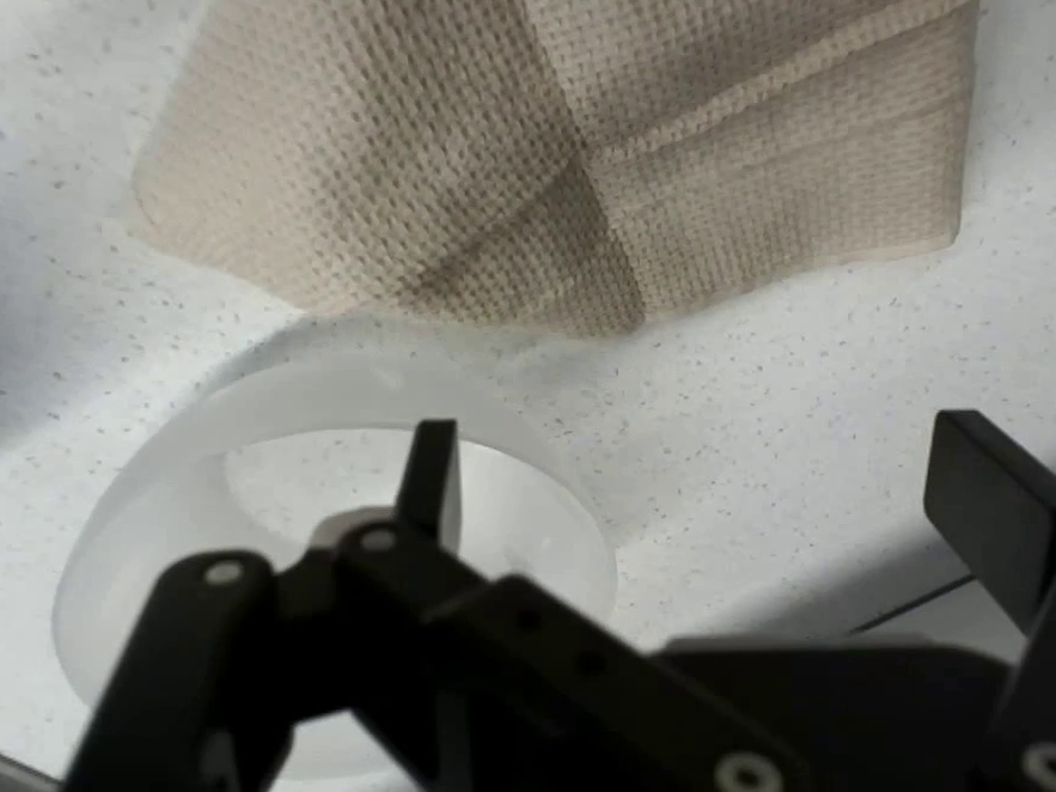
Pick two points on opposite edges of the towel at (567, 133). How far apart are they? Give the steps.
True size ≈ 29.8 cm
Endpoints: (150, 133), (968, 133)
Size in the image = 968 - 150 = 818 px
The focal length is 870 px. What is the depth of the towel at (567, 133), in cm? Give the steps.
Distance from the camera = focal length · true size / size in the image = 870 · 29.8 / 818 = 31.7 cm
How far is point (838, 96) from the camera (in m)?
0.316
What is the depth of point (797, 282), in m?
0.380
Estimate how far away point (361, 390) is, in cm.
28.4
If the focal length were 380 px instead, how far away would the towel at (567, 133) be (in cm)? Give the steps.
Distance from the camera = focal length · true size / size in the image = 380 · 29.8 / 818 = 13.8 cm
